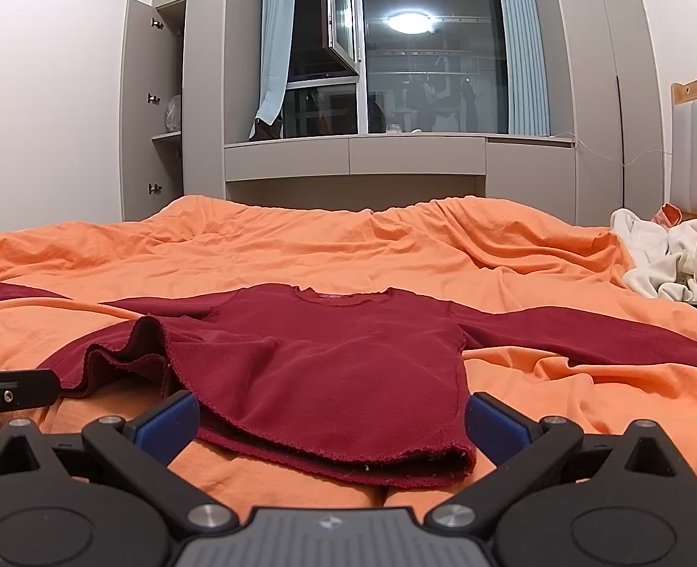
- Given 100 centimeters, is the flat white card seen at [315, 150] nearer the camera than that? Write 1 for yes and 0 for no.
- I can't answer that: there isn't a flat white card in the photo.
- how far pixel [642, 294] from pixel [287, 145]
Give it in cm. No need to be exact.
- 181 centimeters
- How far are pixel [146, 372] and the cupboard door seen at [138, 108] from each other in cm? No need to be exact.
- 237 centimeters
